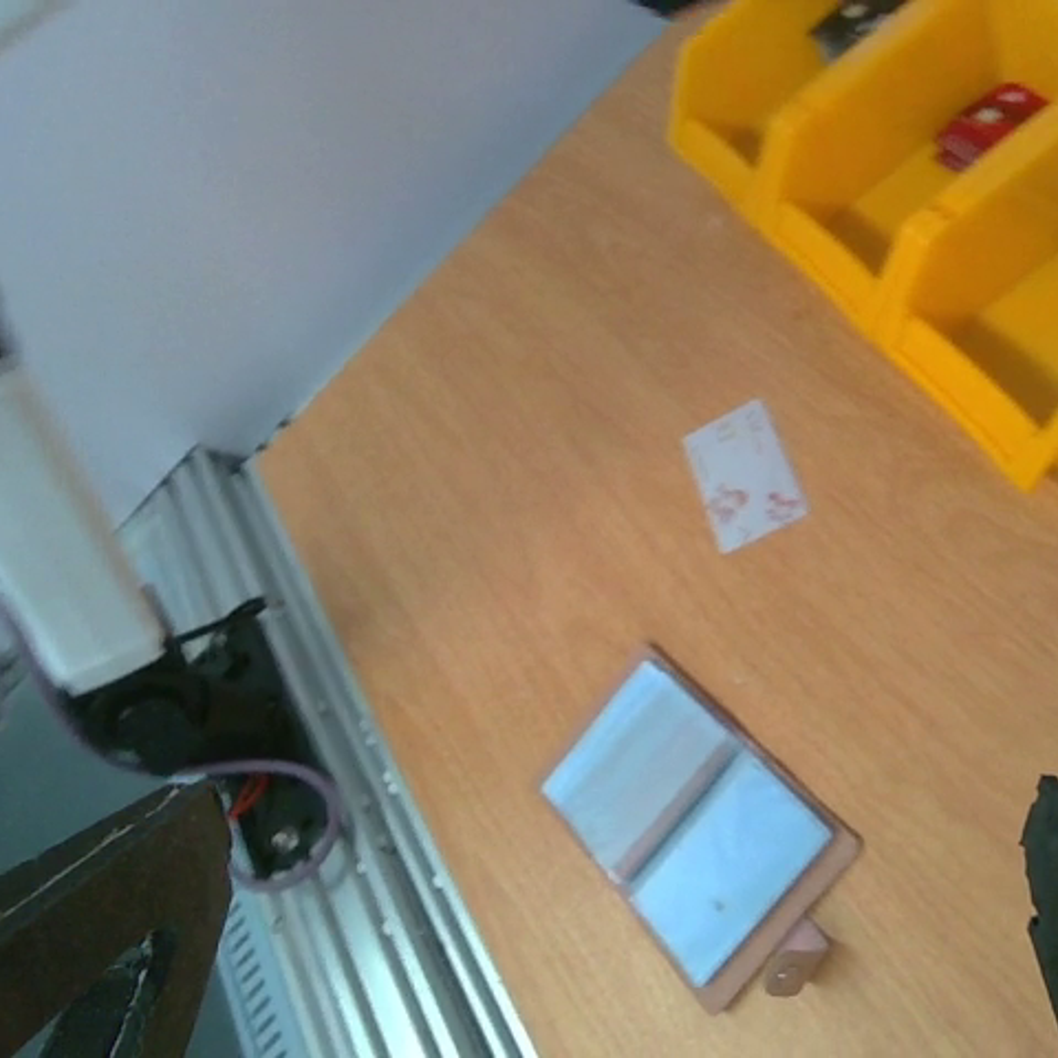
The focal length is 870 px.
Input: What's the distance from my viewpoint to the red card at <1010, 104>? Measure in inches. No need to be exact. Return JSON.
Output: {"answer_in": 20}
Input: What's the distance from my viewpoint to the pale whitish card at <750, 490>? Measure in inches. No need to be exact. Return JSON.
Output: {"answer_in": 20}
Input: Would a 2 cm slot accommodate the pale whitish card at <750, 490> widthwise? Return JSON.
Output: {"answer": false}
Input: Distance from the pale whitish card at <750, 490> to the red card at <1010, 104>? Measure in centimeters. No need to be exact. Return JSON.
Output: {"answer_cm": 27}
